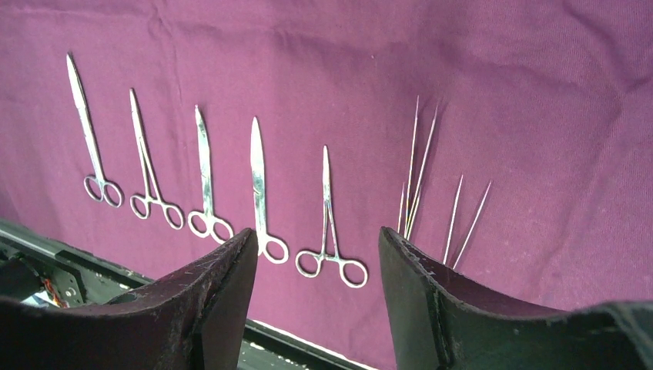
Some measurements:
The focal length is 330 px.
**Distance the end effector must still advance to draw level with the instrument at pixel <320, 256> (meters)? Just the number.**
0.060

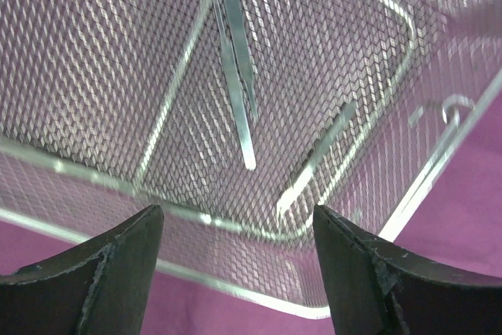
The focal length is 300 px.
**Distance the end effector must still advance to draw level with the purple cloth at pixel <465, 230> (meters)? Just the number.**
0.062

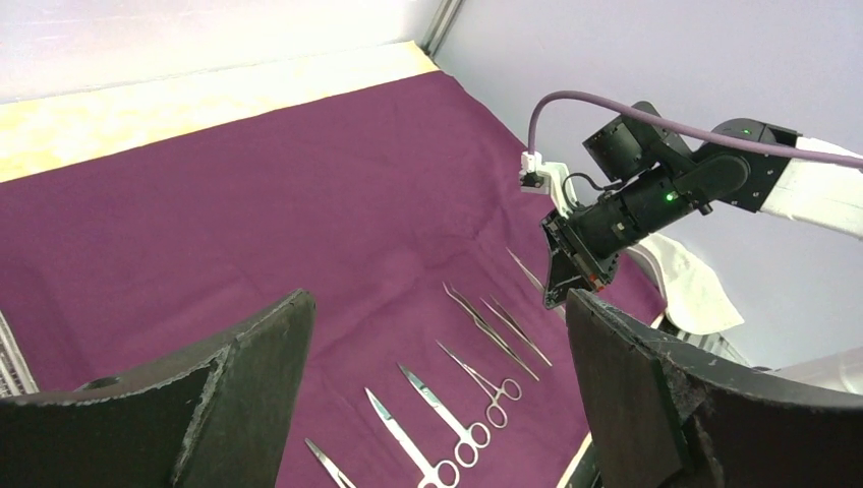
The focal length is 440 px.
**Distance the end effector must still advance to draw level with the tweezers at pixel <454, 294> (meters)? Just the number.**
0.243

